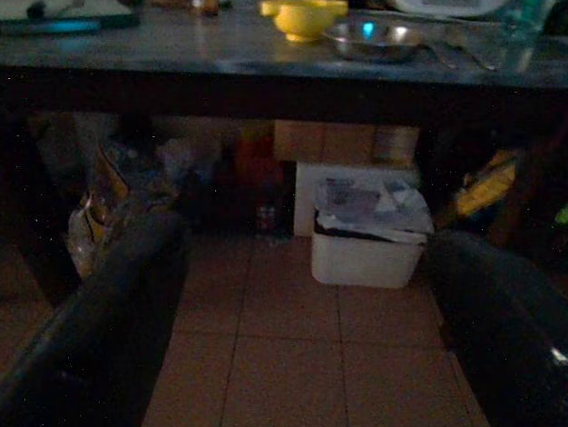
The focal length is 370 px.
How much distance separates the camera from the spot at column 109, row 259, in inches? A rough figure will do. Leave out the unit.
3
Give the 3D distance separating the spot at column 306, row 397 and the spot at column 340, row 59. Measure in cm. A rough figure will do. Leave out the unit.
72
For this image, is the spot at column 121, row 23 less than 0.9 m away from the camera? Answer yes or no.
Yes
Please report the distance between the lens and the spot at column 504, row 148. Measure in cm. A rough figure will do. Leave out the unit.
91
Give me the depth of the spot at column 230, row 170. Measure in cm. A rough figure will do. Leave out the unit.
116
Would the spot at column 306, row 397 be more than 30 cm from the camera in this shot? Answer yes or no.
Yes
